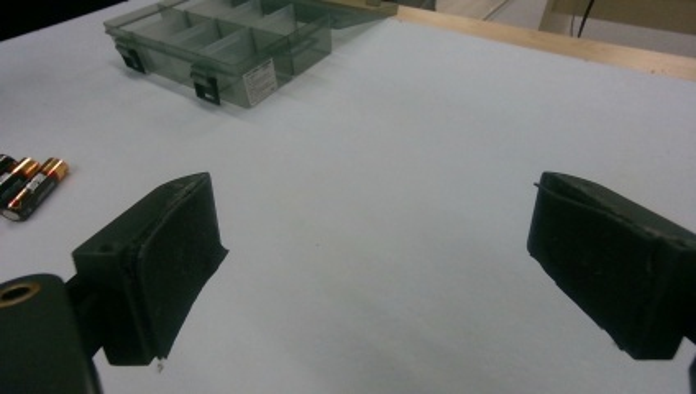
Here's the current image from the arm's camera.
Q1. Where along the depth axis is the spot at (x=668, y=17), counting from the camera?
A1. 109 cm.

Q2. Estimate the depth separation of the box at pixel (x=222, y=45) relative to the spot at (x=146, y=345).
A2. 25 cm.

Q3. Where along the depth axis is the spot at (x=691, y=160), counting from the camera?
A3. 23 cm.

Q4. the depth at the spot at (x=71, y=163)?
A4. 27 cm.

